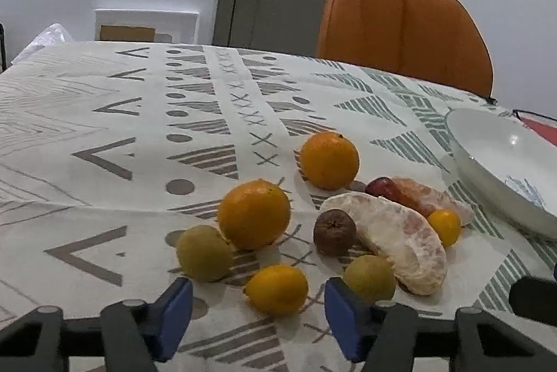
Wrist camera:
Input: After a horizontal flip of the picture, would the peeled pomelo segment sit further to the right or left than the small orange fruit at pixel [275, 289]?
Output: left
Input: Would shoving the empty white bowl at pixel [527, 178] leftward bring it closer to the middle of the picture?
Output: yes
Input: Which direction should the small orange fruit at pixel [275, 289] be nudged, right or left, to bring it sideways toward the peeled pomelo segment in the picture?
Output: right
